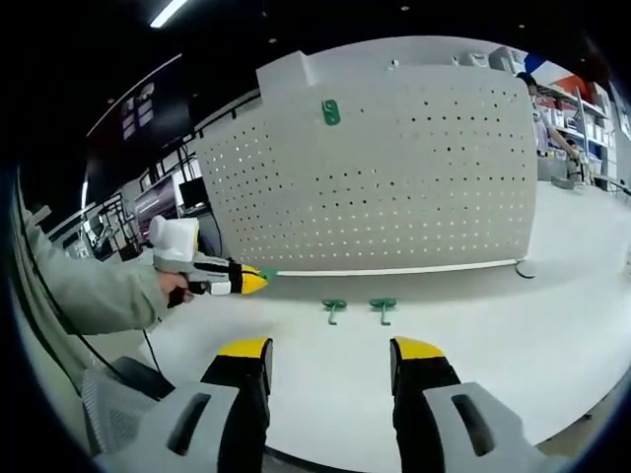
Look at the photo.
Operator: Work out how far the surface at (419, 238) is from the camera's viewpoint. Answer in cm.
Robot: about 35.4 cm
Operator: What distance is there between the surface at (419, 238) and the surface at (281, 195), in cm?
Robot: about 27.3 cm
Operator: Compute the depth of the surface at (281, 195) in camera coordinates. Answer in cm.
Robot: about 39.3 cm
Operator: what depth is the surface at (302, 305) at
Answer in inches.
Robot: about 14.8 in
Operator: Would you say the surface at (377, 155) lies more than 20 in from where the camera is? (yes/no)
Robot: no
